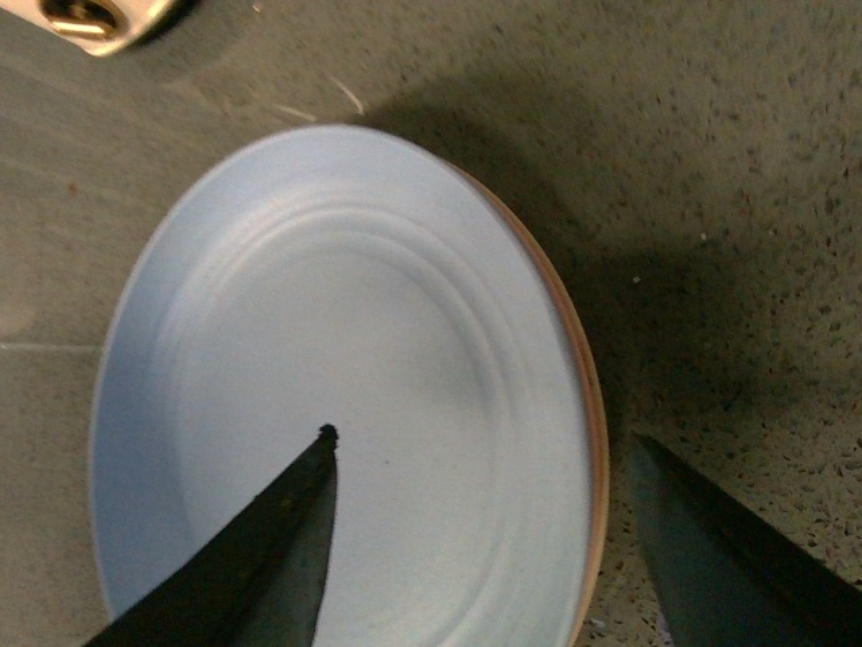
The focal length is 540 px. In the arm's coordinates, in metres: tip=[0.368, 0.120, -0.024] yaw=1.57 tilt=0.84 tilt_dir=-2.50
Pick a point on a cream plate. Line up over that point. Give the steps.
Cream plate: at (333, 279)
Where the gripper would land: (564, 435)
Error right in the image: about -0.095 m
Error up in the image: about 0.053 m
Image right, in the arm's axes = (cos(yaw), sin(yaw)) = (cos(1.57), sin(1.57)) = (0.001, 1.000)
Image up, in the arm's axes = (-sin(yaw), cos(yaw)) = (-1.000, 0.001)
Move = error right * image right + error up * image up = -0.095 * (0.001, 1.000) + 0.053 * (-1.000, 0.001) = (-0.053, -0.095) m
New position = tip + move = (0.368, 0.120) + (-0.053, -0.095) = (0.315, 0.025) m
Distance to move = sqrt((-0.053)^2 + (-0.095)^2) = 0.109 m
Lined up before moving (within 0.02 m)? 0.109 >= 0.02, so no
